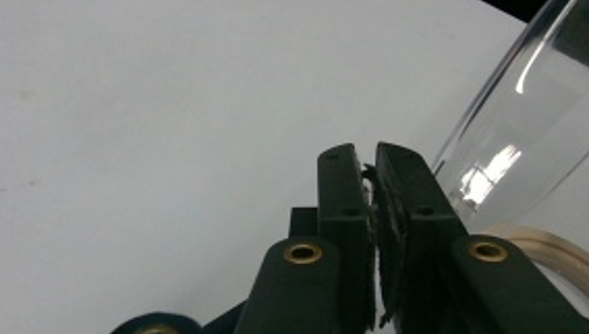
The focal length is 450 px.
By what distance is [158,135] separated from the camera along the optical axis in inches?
11.16

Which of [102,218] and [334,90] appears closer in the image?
[102,218]

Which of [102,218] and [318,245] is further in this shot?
[102,218]

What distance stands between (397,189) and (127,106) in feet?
0.80

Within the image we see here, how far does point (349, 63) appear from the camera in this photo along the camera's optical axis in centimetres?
37.7

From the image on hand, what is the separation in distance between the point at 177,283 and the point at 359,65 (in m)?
0.24

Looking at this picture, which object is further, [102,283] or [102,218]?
[102,218]

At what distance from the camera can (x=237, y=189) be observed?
26.6 cm

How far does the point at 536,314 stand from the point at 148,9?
0.38 metres

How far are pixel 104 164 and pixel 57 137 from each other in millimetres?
34

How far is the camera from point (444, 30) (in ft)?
1.49

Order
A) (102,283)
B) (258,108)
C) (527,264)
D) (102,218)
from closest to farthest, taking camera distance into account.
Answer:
(527,264) → (102,283) → (102,218) → (258,108)

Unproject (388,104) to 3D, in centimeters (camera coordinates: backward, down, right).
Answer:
(-34.9, -4.8, 7.4)

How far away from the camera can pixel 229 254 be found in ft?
0.77

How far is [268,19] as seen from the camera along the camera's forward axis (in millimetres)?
400

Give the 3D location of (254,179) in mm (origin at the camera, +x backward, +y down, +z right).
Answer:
(-274, 8, -23)

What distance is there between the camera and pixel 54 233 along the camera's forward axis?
0.748 ft

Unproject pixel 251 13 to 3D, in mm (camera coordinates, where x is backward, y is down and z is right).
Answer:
(-401, -133, -36)

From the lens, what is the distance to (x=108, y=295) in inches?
8.33

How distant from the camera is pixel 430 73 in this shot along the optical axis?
39.2 cm

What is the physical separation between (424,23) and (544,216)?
0.24 meters

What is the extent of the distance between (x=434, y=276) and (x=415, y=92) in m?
0.31

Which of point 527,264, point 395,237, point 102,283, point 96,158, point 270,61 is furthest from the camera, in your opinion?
point 270,61
